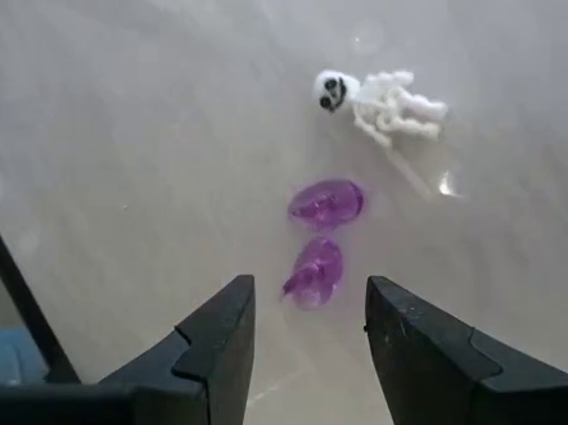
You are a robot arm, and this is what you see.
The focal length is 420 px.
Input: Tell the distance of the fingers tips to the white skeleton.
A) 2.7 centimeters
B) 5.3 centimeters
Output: B) 5.3 centimeters
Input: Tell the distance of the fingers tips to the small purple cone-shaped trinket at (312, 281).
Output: 2.0 centimeters
